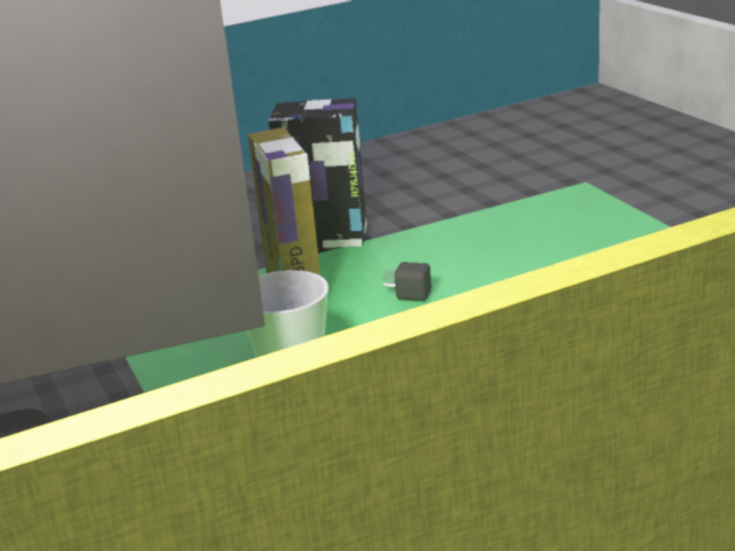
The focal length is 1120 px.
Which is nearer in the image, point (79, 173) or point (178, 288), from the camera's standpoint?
point (79, 173)

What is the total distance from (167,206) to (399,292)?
329mm

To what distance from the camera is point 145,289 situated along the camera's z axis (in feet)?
2.877

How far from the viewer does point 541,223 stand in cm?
126.7

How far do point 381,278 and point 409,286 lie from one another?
0.032 meters

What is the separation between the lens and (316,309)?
97.7 centimetres

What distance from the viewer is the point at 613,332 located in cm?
50.6

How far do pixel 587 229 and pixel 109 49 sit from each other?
629mm

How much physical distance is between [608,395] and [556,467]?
41mm

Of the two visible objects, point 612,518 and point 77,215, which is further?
point 77,215

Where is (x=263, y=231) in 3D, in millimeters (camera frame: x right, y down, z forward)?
(-106, -45, 1143)

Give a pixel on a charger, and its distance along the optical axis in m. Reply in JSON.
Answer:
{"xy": [410, 280], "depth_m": 1.108}

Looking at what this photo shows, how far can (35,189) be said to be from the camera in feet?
2.683

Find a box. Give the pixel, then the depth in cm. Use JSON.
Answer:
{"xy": [284, 202], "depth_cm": 106.0}

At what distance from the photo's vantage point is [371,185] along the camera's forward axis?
1412 millimetres

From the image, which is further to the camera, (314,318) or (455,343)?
(314,318)

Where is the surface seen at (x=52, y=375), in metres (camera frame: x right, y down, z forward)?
(-0.297, 0.095, 1.049)

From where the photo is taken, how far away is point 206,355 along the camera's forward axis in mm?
1060

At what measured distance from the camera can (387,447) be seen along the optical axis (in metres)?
0.470
